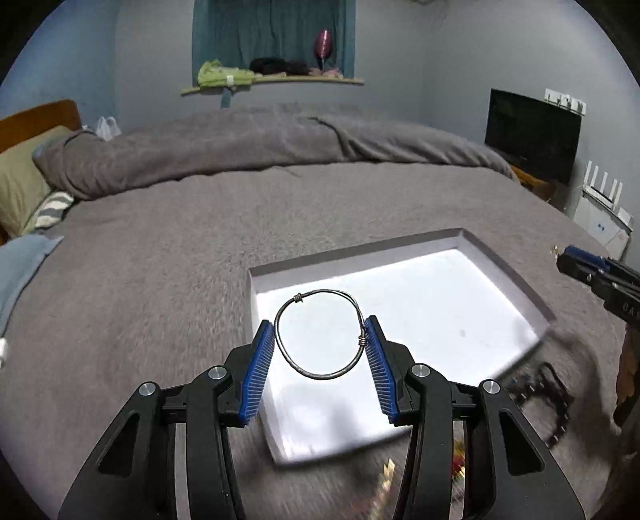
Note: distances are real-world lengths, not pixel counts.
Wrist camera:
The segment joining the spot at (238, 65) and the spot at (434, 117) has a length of 200.0 centimetres.
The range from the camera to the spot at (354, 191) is 48.6 centimetres.
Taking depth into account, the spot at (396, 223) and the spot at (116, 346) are 42.6 centimetres apart.
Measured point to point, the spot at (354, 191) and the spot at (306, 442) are 44.7 centimetres apart.
